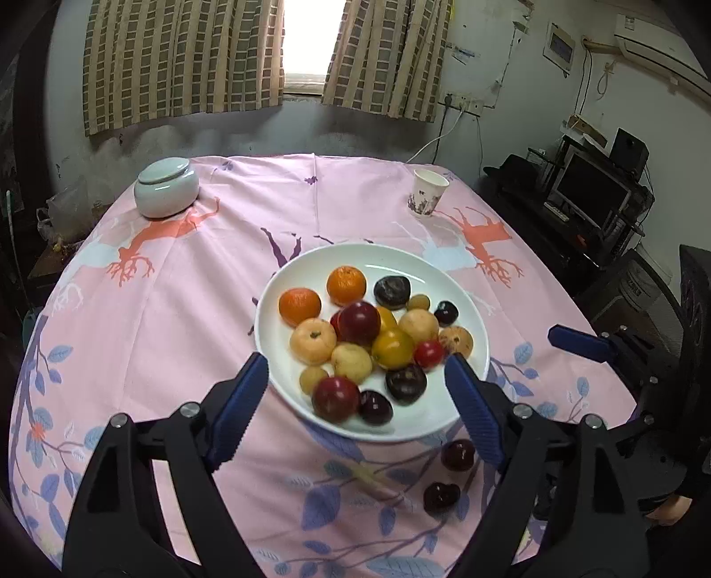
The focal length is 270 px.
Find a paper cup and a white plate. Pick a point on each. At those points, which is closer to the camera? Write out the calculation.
Paper cup: at (430, 185), depth ≈ 46.9 cm
White plate: at (433, 412), depth ≈ 23.6 cm
Comparison: 23.6 < 46.9
Closer: white plate
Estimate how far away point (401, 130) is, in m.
1.08
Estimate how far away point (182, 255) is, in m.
0.34
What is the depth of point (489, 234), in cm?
50.1
